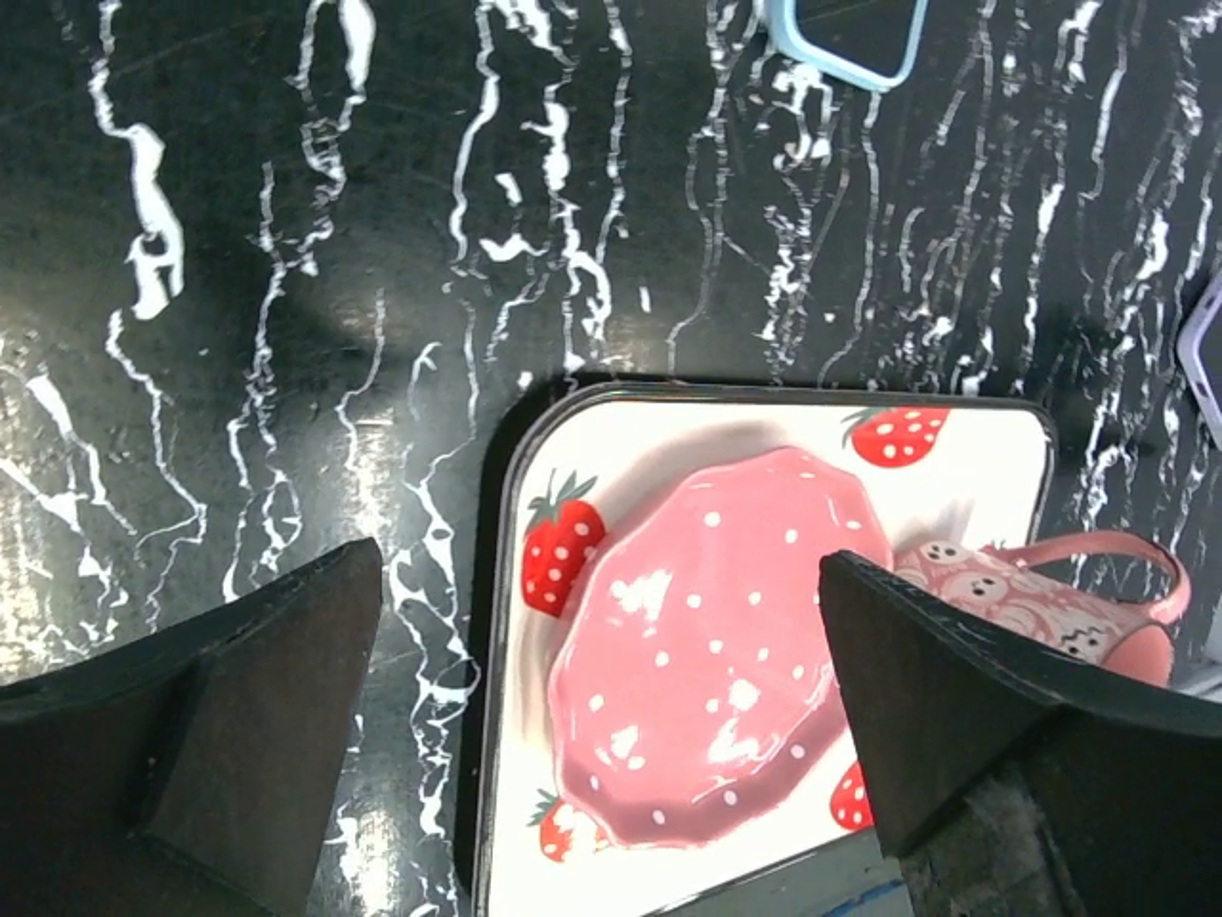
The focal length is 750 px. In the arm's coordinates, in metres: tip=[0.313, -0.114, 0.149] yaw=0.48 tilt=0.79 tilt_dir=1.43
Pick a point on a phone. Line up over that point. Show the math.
Phone: pixel (863, 42)
Spot straight below the gripper: (411, 434)
Gap right in the image ≈ 0.189 m
Gap up in the image ≈ 0.152 m
Image right, in the arm's axes = (cos(yaw), sin(yaw)) = (cos(0.48), sin(0.48)) = (0.887, 0.462)
Image up, in the arm's axes = (-sin(yaw), cos(yaw)) = (-0.462, 0.887)
Move = gap right * image right + gap up * image up = 0.189 * (0.887, 0.462) + 0.152 * (-0.462, 0.887) = (0.097, 0.222) m
Target = tip + move = (0.313, -0.114) + (0.097, 0.222) = (0.410, 0.108) m
Length of the move = sqrt(0.097^2 + 0.222^2) = 0.242 m
Lined up before the move (within 0.02 m)? 0.242 >= 0.02, so no
